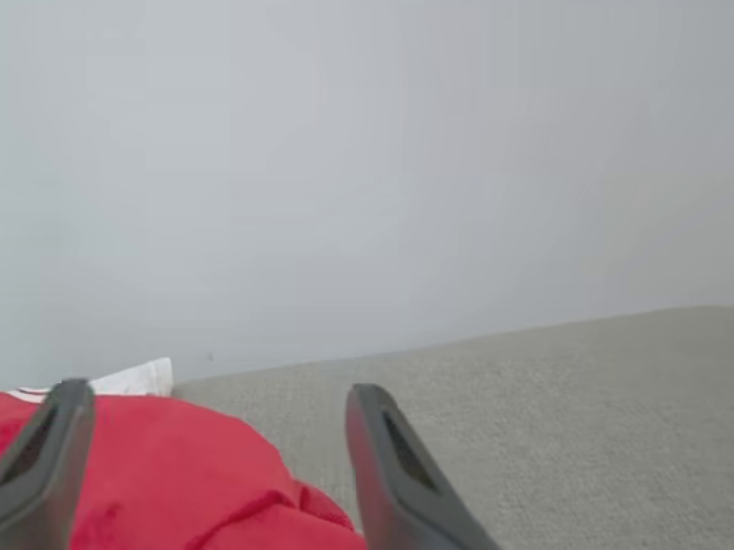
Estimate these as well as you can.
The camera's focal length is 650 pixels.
From where the picture was taken, the spot at pixel (164, 188) is about 637 millimetres away.
The camera is separated from the spot at pixel (348, 7) by 607 millimetres.
For the spot at pixel (544, 120) versus the spot at pixel (197, 487), closer to the camera is the spot at pixel (197, 487).
The straight-line distance between the spot at pixel (553, 194) and the spot at pixel (464, 172) is 92 millimetres.
The distance separating the spot at pixel (197, 487) and the spot at pixel (544, 120) is roughly 532 millimetres.
